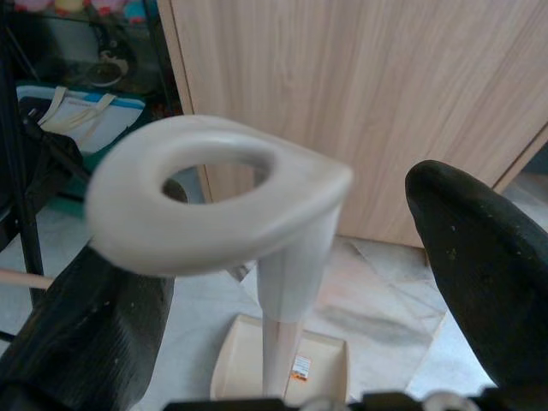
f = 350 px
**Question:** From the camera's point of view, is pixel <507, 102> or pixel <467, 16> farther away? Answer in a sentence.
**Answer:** As for pixel <467, 16> and pixel <507, 102>, the farther away is pixel <507, 102>.

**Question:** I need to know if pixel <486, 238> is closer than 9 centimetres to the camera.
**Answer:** Yes

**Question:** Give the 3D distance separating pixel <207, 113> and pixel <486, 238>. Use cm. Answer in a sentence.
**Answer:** Pixel <486, 238> lies at a distance from pixel <207, 113> of about 57.0 centimetres.

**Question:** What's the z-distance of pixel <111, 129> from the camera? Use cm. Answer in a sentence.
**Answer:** Pixel <111, 129> appears at a camera distance of 81.9 centimetres.

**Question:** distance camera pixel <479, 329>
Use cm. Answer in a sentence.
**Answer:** The estimated depth of pixel <479, 329> from the camera is 7.5 centimetres.

